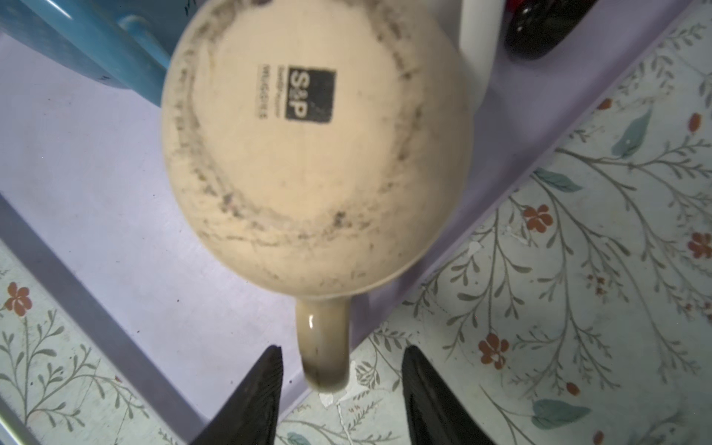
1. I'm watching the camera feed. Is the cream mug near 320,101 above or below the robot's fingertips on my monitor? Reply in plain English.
The cream mug near 320,101 appears above the robot's fingertips in the image.
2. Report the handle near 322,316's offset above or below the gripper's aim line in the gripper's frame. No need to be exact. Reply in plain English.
In the gripper's frame, the handle near 322,316 sits relative to its pointing line, up or down, at 3 cm up.
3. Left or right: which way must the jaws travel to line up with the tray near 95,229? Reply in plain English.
To bring the tool in line with the tray, nudge it left.
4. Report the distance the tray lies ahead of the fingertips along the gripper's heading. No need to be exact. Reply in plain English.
Along where the gripper points, the separation between its tips and the tray is 7 cm.
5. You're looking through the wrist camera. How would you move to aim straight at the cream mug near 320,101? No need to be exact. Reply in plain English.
Aiming the tool tip at the cream mug without moving forward requires 0 cm left and 8 cm up.
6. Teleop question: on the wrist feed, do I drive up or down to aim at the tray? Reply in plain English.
In image space, the end effector points at the tray after moving up.
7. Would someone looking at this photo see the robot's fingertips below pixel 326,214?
Yes.
